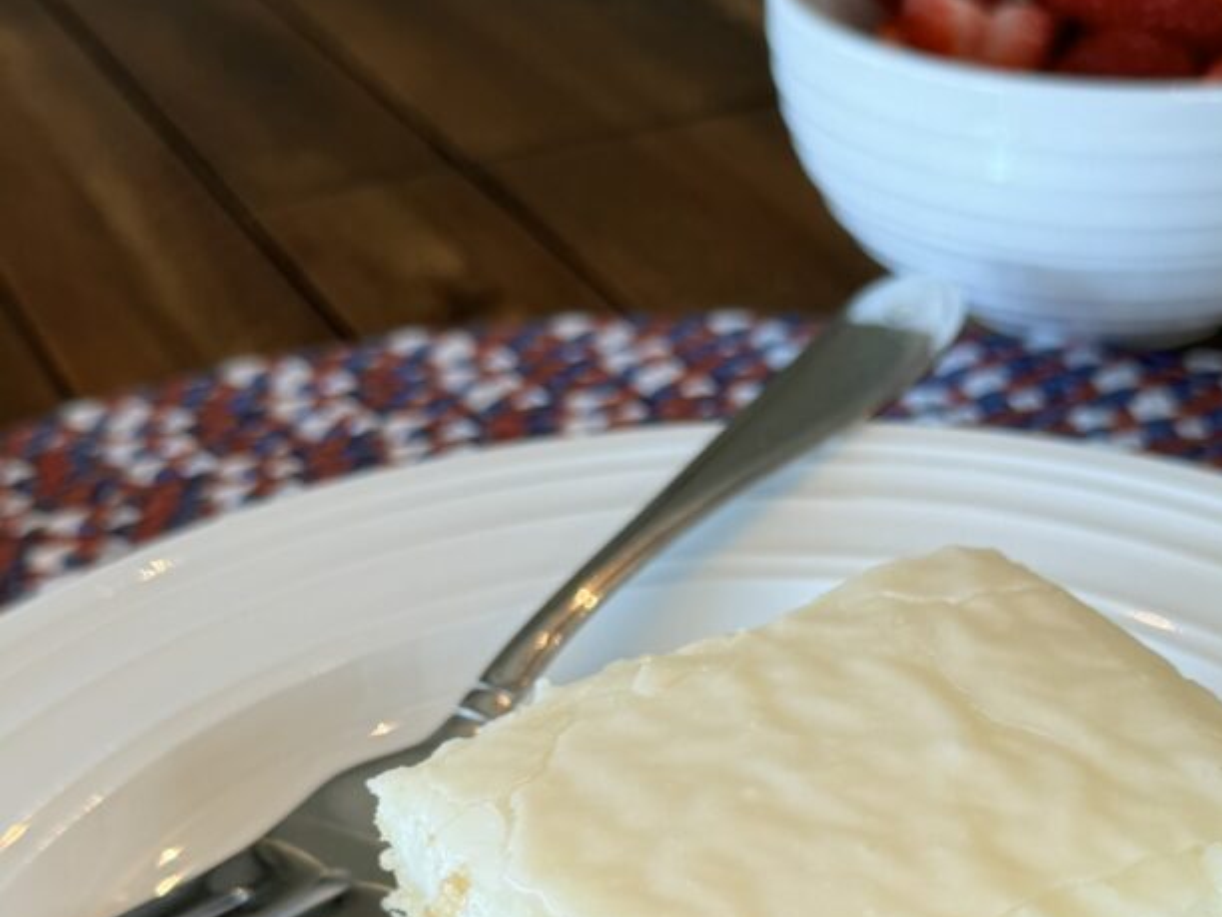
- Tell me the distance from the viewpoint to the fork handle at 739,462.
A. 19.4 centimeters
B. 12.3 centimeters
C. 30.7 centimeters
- C.
